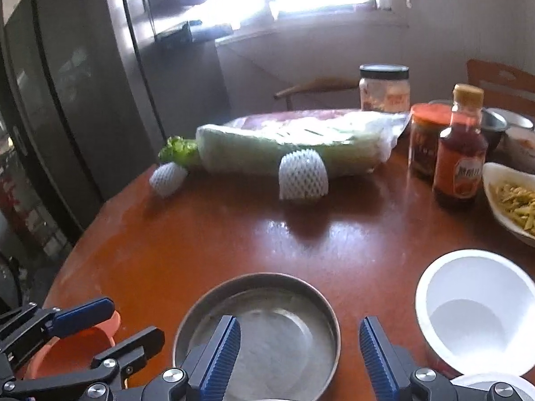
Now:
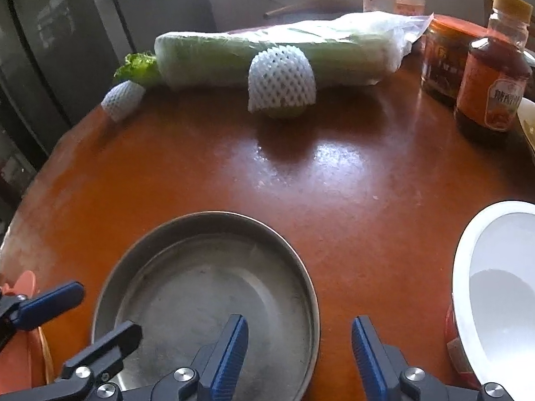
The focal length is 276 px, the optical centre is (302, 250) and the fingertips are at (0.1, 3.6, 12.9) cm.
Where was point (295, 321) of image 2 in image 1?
[323, 341]
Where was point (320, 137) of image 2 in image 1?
[333, 218]
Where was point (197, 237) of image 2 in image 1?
[250, 290]
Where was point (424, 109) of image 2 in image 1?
[410, 187]
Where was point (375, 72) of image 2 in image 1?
[371, 163]
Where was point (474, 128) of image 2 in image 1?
[447, 199]
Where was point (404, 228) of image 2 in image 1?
[394, 278]
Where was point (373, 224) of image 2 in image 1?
[372, 278]
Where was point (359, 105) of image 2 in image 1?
[360, 189]
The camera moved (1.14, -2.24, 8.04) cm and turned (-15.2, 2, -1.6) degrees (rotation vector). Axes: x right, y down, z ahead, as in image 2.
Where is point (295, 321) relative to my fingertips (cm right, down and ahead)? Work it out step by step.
Match in image 1: (323, 341)
Lens distortion: too large to triangulate
Estimated depth: about 13.9 cm
Right of the camera = (x - centre x) * depth / focal length = (295 - 302) * 13.9 / 276 = -0.4 cm
Down from the camera = (y - centre y) * depth / focal length = (321 - 250) * 13.9 / 276 = 3.6 cm
From the fingertips = (right, down, depth) - fingertips = (-0.4, 3.6, 13.9) - (0.1, 3.6, 12.9) = (-0.5, 0.0, 1.0) cm
Is that point where the fingertips would close? maybe
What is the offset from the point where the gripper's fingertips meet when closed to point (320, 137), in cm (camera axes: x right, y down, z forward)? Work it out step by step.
Match in image 1: (333, 218)
Lens distortion: small
Without the rotation = (333, 218) rotated by (15.2, -2, 1.6) degrees = (327, 141)
Shift in x = 327 - 320 = 7 px, too small to triangulate
Estimated depth: about 21.9 cm
Right of the camera: about 1.6 cm
Down from the camera: about -9.5 cm
From the fingertips = (right, down, depth) - fingertips = (1.6, -9.5, 21.9) - (0.1, 3.6, 12.9) = (1.5, -13.1, 9.0) cm
Is that point where the fingertips would close? no
